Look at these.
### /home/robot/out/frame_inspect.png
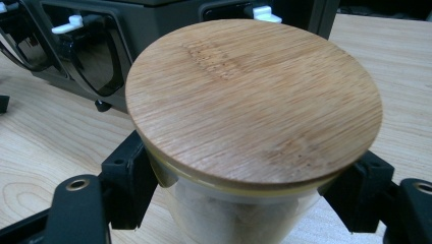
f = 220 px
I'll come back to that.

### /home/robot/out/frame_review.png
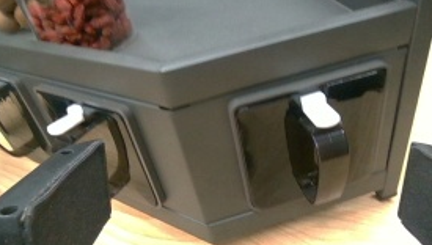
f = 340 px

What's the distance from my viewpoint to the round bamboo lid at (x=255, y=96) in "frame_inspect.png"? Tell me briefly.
I'd say 2.5 inches.
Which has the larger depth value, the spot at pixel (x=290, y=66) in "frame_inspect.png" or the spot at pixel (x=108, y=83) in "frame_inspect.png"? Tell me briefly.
the spot at pixel (x=108, y=83) in "frame_inspect.png"
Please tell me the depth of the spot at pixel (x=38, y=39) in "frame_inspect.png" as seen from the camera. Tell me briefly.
Roughly 8.6 inches.
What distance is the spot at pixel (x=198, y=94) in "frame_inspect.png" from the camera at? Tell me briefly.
It's 2.5 inches away.
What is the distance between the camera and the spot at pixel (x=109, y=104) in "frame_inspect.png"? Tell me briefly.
About 10.5 inches from the camera.
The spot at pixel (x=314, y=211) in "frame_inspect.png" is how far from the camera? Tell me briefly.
About 6.7 inches from the camera.
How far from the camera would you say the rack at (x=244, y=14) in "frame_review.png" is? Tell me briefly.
It's 9.3 inches away.
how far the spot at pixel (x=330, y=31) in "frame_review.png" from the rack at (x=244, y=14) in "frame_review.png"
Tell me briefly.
It comes to 3.7 inches.
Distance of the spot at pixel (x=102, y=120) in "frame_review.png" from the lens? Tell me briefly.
Looks like 7.6 inches.
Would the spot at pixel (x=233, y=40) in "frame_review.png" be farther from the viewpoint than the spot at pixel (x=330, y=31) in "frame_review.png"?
Yes
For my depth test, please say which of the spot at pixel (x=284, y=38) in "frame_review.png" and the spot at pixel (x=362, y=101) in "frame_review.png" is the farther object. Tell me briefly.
The spot at pixel (x=362, y=101) in "frame_review.png" sits farther back.
